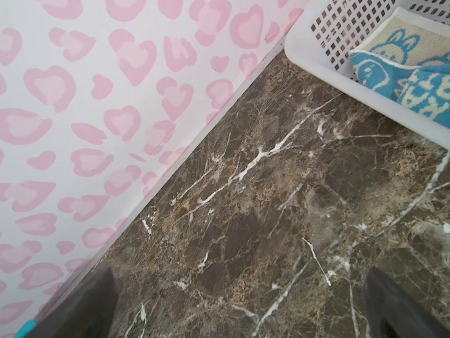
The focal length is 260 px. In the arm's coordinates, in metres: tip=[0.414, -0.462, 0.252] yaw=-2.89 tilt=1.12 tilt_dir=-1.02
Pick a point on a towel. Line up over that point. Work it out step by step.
Towel: at (446, 71)
Where the gripper would land: (354, 301)
Error right in the picture ≈ 0.150 m
Error up in the picture ≈ 0.194 m
Picture right, in the arm's axes = (cos(yaw), sin(yaw)) = (cos(-2.89), sin(-2.89)) = (-0.969, -0.249)
Picture up, in the arm's axes = (-sin(yaw), cos(yaw)) = (0.249, -0.969)
Move = error right * picture right + error up * picture up = 0.150 * (-0.969, -0.249) + 0.194 * (0.249, -0.969) = (-0.097, -0.225) m
New position = tip + move = (0.414, -0.462) + (-0.097, -0.225) = (0.317, -0.687) m
Length of the move = sqrt((-0.097)^2 + (-0.225)^2) = 0.245 m
Lined up before the move (within 0.02 m)? 0.245 >= 0.02, so no
